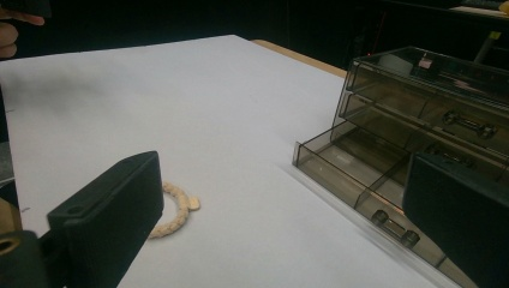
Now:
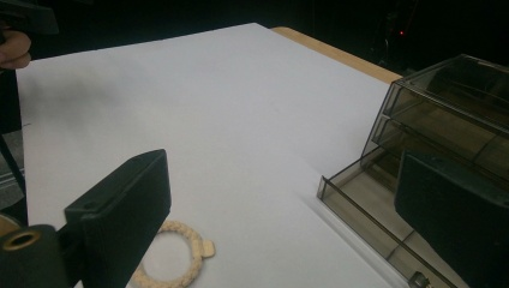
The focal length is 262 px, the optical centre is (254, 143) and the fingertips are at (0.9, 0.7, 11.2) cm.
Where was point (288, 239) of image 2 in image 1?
[267, 195]
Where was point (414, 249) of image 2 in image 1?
[379, 192]
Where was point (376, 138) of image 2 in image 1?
[342, 113]
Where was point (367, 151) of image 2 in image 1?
[336, 124]
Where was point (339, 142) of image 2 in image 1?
[311, 124]
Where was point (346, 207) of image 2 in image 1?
[318, 170]
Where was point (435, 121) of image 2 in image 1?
[393, 95]
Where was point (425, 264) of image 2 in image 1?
[384, 200]
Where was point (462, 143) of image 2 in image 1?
[415, 110]
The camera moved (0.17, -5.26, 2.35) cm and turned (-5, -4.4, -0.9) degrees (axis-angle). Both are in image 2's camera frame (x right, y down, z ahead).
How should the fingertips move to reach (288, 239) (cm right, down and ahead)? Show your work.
In image 1: (267, 195)
Lens distortion: small
Without the rotation = (267, 195) rotated by (5, 4.4, 0.9) degrees = (286, 172)
Shift in y = 172 - 239 = -67 px
Pixels from centre = 172 - 143 = 29 px
Depth = (focal length · move down - pixels from centre · move ahead) / shift = (262 · (-5.26) - 29 · 2.35) / (-67) = (-1378.12 - 68.15) / (-67) = -1446.27 / (-67) = 21.6 cm
Right of the camera = (x - centre x) · depth / focal length = (288 - 254) · 21.6 / 262 = 2.8 cm
Down from the camera = (y - centre y) · depth / focal length = (239 - 143) · 21.6 / 262 = 7.9 cm
From the fingertips = (right, down, depth) - fingertips = (2.8, 7.9, 21.6) - (0.9, 0.7, 11.2) = (1.9, 7.2, 10.4) cm
Is that point where the fingertips would close? no
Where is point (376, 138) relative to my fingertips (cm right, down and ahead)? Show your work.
In image 1: (342, 113)
Lens distortion: small
Without the rotation = (342, 113) rotated by (5, 4.4, 0.9) degrees = (367, 90)
Shift in y = 90 - 138 = -48 px
Pixels from centre = 90 - 143 = -53 px
Depth = (focal length · move down - pixels from centre · move ahead) / shift = (262 · (-5.26) - (-53) · 2.35) / (-48) = (-1378.12 - (-124.55)) / (-48) = -1253.57 / (-48) = 26.1 cm
Right of the camera = (x - centre x) · depth / focal length = (376 - 254) · 26.1 / 262 = 12.2 cm
Down from the camera = (y - centre y) · depth / focal length = (138 - 143) · 26.1 / 262 = -0.5 cm
From the fingertips = (right, down, depth) - fingertips = (12.2, -0.5, 26.1) - (0.9, 0.7, 11.2) = (11.3, -1.2, 14.9) cm
Is that point where the fingertips would close? no
